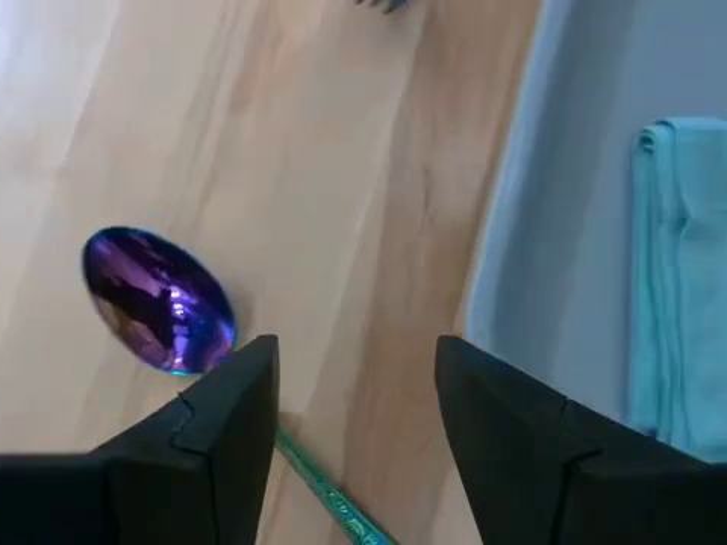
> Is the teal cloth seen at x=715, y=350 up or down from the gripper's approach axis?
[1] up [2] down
[2]
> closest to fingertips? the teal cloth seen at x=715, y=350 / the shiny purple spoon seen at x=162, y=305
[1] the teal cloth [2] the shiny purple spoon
[2]
